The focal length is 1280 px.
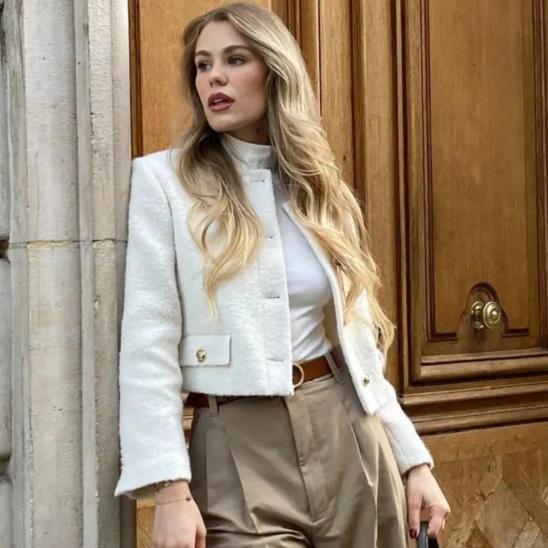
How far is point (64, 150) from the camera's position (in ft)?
8.60

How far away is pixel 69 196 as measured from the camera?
2.62m

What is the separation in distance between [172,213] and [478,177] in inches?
68.8

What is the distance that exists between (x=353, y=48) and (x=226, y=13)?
108 centimetres

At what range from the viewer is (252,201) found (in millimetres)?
2732

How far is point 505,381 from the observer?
13.7 ft

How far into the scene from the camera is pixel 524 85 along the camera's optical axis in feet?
14.1

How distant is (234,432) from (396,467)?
454mm

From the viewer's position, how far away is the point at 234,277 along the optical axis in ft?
8.50

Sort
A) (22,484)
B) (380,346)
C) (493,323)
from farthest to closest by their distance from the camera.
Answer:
(493,323) → (380,346) → (22,484)

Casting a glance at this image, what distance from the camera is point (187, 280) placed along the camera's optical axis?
2605 millimetres

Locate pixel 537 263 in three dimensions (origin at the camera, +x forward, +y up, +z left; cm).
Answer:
(433, 3, -88)

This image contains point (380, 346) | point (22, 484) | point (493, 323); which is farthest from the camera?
point (493, 323)

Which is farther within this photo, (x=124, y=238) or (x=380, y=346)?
(x=380, y=346)

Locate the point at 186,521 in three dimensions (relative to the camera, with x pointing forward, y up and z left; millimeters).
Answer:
(2459, -481, 170)

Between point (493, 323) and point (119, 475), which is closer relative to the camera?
point (119, 475)

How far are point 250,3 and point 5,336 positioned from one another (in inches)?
35.2

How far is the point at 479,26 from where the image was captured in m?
4.16

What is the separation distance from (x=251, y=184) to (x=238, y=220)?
15 centimetres

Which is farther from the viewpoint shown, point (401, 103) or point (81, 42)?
point (401, 103)

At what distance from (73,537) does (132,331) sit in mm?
455

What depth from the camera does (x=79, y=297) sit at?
104 inches

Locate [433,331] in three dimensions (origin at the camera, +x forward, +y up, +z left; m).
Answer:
(3.98, -0.18, -0.50)
